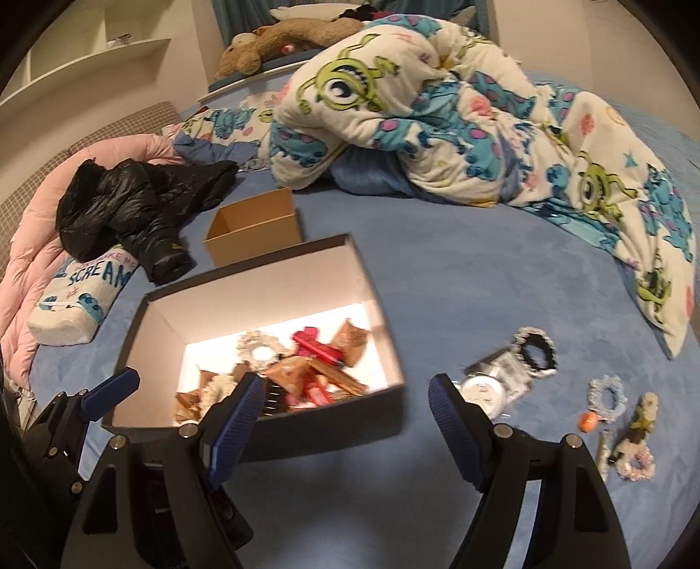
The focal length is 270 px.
[request] Identify whichever of the spot at pixel (327, 214) and the spot at pixel (246, 137) lies farther from the camera.
[reply] the spot at pixel (246, 137)
[request] When you look at this photo, can you tell me which of the two, the spot at pixel (444, 103) or the spot at pixel (219, 212), is positioned farther away from the camera that took it?
[reply] the spot at pixel (219, 212)
[request] How far apart are the spot at pixel (419, 108) and the spot at pixel (327, 214) in real space, point to point? Round it.
[reply] approx. 35 cm
[request] How far does the camera sit from the spot at pixel (151, 258)? Round it.
[reply] approx. 51 cm
[request] Could you estimate how far the spot at pixel (491, 131) is from the camera? Round it.
[reply] approx. 47 cm
